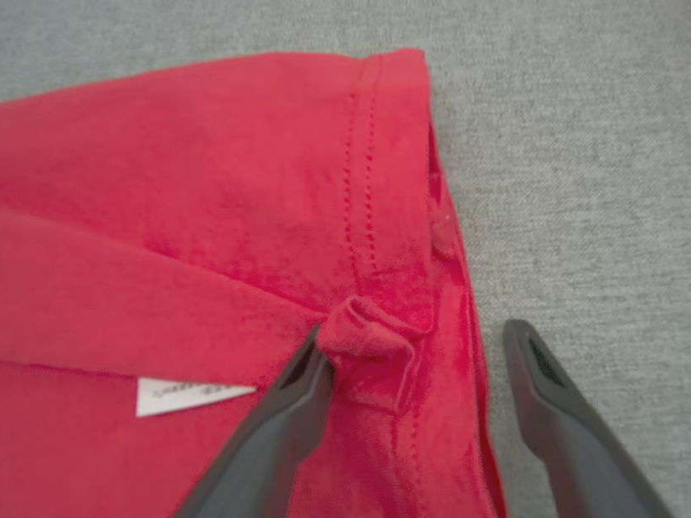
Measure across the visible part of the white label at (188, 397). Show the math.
Actual size ≈ 2.4 cm
Edges: (137, 397), (235, 397)
Size in the image = 235 - 137 = 98 px
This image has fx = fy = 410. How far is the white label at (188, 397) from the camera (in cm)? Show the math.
Depth = focal length * actual size / size in the image = 410 * 2.4 / 98 = 10.0 cm
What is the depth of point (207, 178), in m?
0.101
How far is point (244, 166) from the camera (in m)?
0.099
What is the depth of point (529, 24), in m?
0.134
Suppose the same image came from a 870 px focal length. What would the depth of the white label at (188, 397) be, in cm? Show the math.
Depth = focal length * actual size / size in the image = 870 * 2.4 / 98 = 21.3 cm
